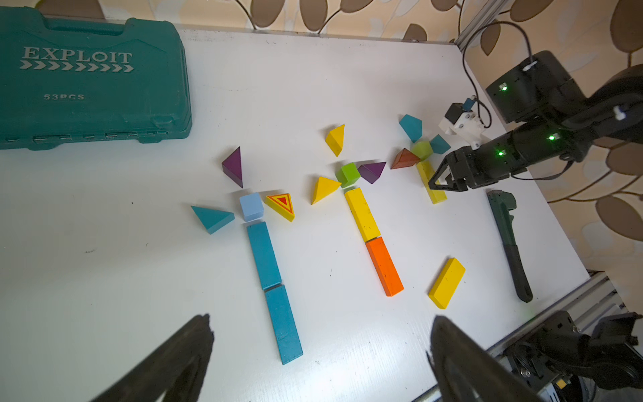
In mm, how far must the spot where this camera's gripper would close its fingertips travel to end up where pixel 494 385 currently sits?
58

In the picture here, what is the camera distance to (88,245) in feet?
0.948

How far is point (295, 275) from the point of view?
34.7cm

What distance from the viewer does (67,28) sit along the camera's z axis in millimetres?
330

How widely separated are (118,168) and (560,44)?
3.237 ft

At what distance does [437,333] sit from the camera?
0.089m

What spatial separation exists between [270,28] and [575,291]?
2.940ft

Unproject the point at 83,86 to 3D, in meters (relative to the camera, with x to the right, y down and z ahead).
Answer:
(-0.318, -0.143, 0.300)

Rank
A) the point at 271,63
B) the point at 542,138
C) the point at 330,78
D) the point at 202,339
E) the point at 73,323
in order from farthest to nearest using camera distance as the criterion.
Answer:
1. the point at 330,78
2. the point at 271,63
3. the point at 542,138
4. the point at 73,323
5. the point at 202,339

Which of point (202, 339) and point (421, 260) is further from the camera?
point (421, 260)

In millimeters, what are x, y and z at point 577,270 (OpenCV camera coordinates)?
(604, 154, 528)

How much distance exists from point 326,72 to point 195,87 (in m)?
0.277

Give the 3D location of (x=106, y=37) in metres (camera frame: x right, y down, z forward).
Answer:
(-0.319, -0.228, 0.334)

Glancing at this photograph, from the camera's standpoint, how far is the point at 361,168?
425mm

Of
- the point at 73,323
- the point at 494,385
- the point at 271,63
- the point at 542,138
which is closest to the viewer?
the point at 494,385

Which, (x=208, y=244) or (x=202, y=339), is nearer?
(x=202, y=339)

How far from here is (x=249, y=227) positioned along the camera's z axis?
33.8cm

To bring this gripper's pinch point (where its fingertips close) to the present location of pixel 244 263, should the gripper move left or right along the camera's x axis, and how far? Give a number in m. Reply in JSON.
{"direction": "left", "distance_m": 0.113}

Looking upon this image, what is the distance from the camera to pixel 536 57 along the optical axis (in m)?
0.284

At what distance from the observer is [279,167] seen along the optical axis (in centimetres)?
40.0

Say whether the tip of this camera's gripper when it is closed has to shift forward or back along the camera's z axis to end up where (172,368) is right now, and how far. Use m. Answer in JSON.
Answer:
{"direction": "back", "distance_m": 0.024}

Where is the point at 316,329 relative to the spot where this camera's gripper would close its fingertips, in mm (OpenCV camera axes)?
(-6, 127, 235)

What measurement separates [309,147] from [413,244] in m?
0.261

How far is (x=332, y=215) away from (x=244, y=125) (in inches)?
8.69

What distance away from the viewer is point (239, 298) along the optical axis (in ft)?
1.036

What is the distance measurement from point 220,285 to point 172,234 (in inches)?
3.79
